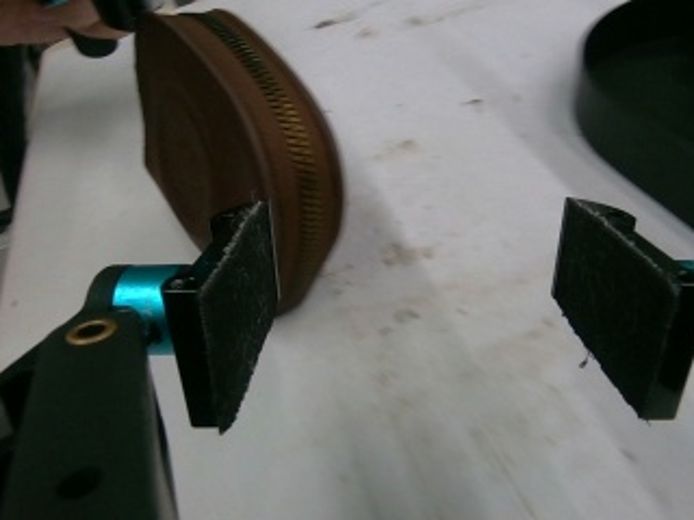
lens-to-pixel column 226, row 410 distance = 8.2 cm
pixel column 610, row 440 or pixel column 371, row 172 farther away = pixel column 371, row 172
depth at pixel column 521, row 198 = 20.4 cm
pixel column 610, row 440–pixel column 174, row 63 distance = 18.8 cm
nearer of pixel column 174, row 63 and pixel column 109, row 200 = pixel column 174, row 63
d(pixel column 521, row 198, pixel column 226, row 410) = 16.6 cm
